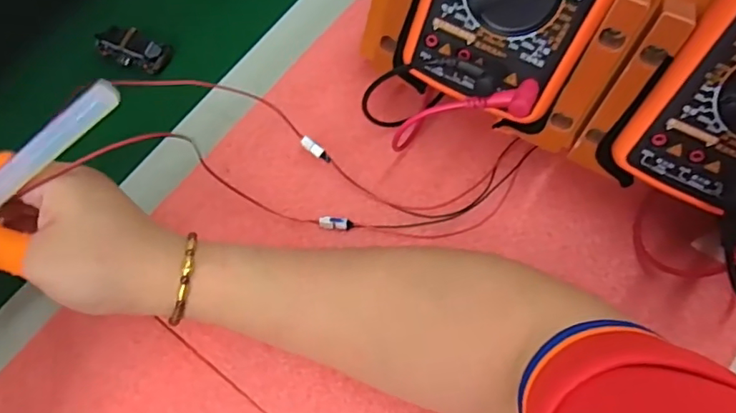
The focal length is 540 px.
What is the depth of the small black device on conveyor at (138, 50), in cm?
40.3
